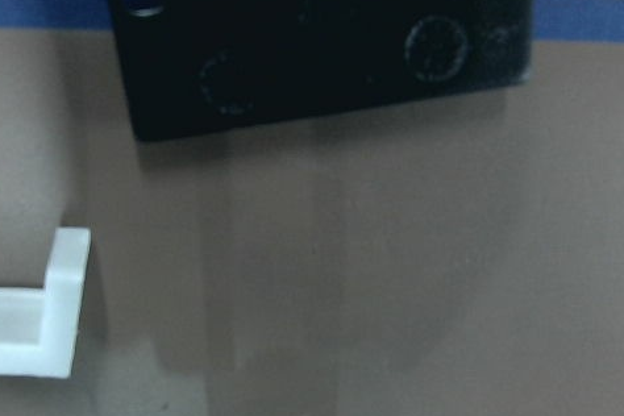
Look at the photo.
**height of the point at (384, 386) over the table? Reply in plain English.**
It's 0.0 centimeters up.

